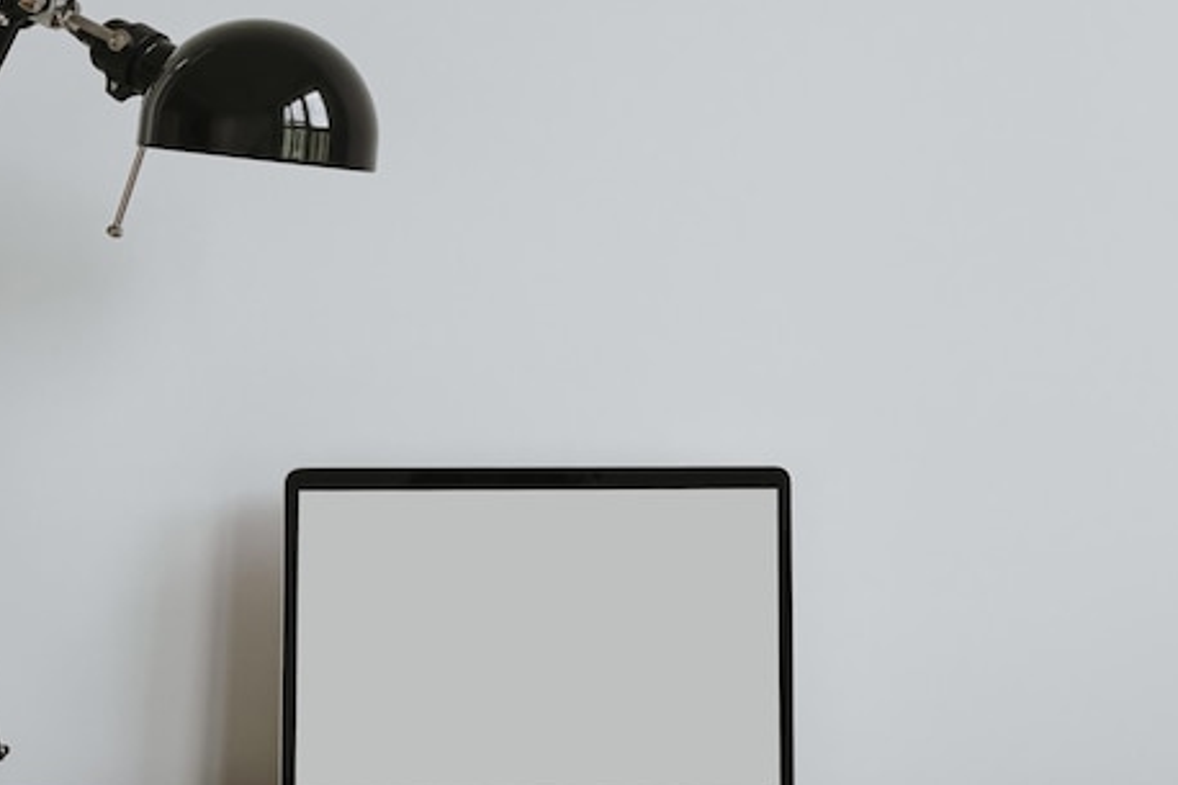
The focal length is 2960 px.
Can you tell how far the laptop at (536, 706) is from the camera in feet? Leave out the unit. 6
